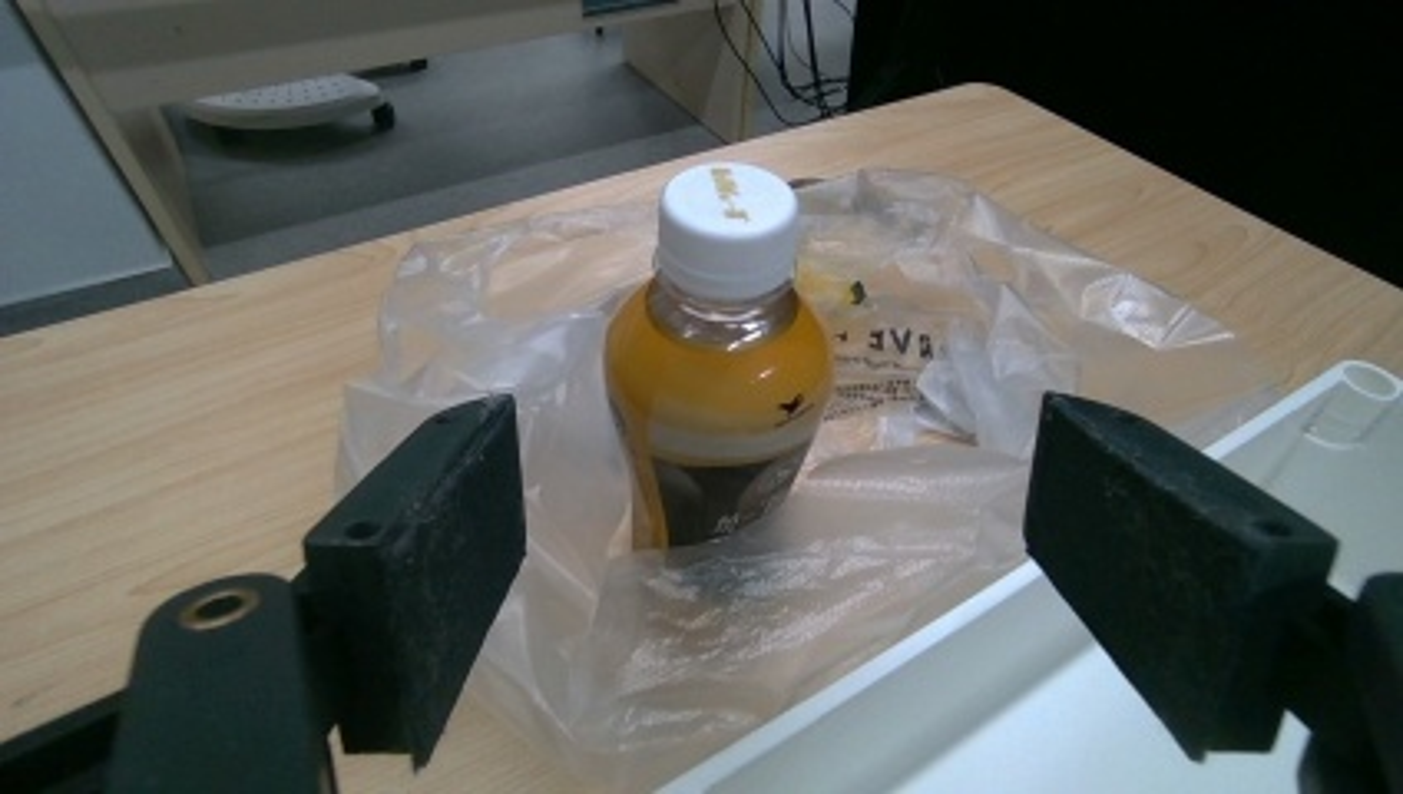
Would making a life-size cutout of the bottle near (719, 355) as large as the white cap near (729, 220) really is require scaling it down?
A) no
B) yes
B
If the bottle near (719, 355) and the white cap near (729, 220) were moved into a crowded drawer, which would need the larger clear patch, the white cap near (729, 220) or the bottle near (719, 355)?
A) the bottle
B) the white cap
A
